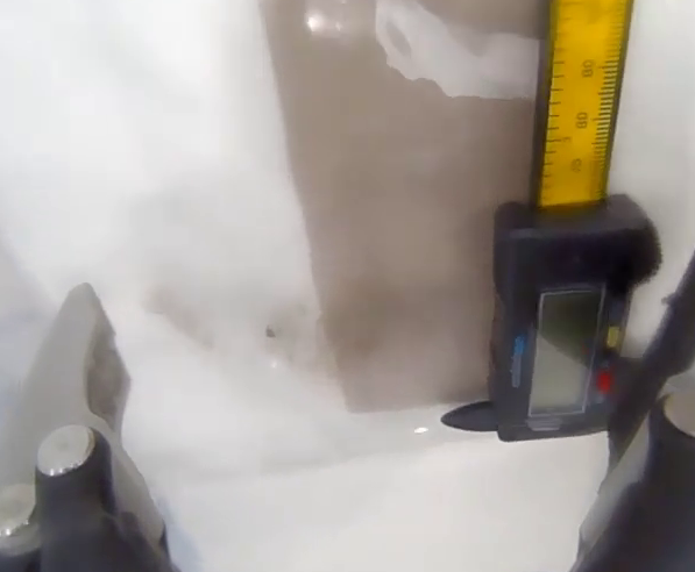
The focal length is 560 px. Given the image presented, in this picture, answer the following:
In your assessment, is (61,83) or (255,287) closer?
(61,83)

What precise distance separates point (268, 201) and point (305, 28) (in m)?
0.039

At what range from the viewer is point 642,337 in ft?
0.464

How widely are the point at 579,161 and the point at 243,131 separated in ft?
0.231

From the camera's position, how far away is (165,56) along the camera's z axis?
0.112 meters

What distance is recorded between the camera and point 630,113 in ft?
0.363

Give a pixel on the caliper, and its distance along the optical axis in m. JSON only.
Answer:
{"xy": [561, 334], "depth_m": 0.126}

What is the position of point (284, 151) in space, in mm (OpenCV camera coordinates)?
(-14, -29, 122)

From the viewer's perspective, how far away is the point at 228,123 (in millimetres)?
119

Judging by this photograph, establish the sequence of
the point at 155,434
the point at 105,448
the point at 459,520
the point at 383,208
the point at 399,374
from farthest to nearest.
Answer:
the point at 459,520, the point at 155,434, the point at 399,374, the point at 383,208, the point at 105,448

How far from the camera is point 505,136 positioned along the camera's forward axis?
4.55 inches

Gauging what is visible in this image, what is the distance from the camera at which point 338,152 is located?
121 mm

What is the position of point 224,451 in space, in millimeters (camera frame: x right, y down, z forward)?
(-40, 53, 183)

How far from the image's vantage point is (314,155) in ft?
0.399

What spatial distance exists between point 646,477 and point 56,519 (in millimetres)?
76

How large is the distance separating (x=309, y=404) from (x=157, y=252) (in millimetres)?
62

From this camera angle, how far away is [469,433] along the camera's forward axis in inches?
6.76
